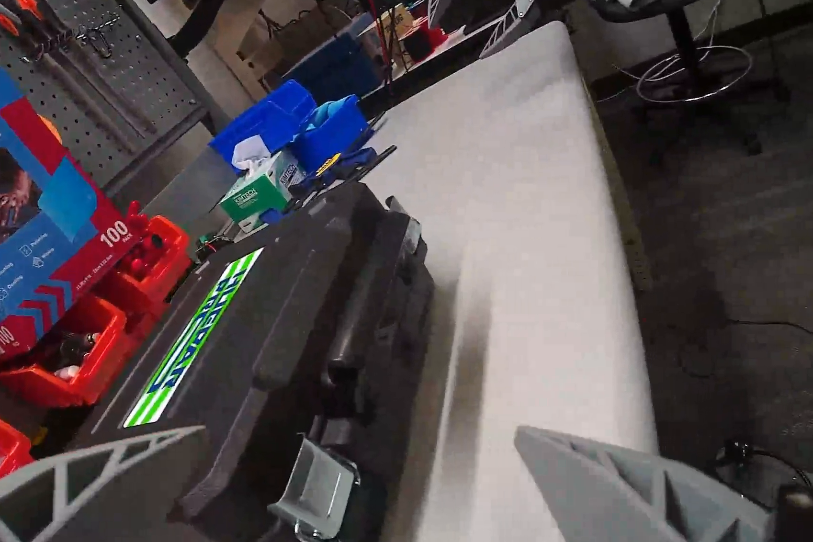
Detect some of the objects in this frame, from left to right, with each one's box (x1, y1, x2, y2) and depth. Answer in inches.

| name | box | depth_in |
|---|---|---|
| red plastic bin | [94, 216, 193, 342] | 20.4 |
| blue plastic bin | [209, 80, 316, 164] | 31.0 |
| green tissue box | [220, 151, 303, 223] | 30.9 |
| blue plastic bin | [290, 95, 368, 177] | 30.8 |

